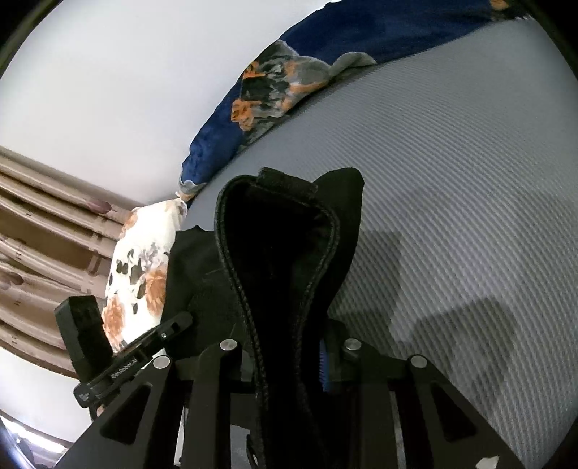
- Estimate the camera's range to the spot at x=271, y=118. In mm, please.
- Around 379 mm.
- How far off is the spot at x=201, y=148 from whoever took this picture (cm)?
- About 47.2 cm.
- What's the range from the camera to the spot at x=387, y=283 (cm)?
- The camera is 16.4 cm from the spot at x=387, y=283.
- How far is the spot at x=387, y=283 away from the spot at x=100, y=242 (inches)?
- About 44.0 in, straight-line.
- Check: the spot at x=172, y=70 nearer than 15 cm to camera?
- No
